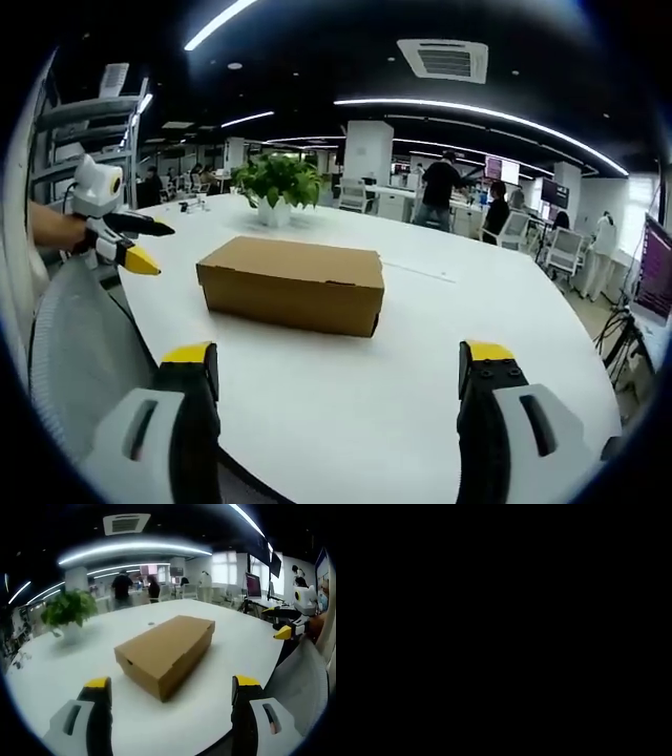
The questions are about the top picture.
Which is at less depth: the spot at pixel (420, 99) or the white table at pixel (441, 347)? white table at pixel (441, 347)
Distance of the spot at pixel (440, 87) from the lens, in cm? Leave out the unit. 239
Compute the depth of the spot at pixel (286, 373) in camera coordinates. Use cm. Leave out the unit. 25
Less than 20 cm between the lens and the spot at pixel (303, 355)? no
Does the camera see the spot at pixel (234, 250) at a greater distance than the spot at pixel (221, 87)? no
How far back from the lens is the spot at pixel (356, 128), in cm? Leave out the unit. 524
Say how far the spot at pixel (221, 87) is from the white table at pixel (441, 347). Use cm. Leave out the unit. 471
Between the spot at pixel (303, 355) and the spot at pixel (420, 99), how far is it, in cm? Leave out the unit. 418
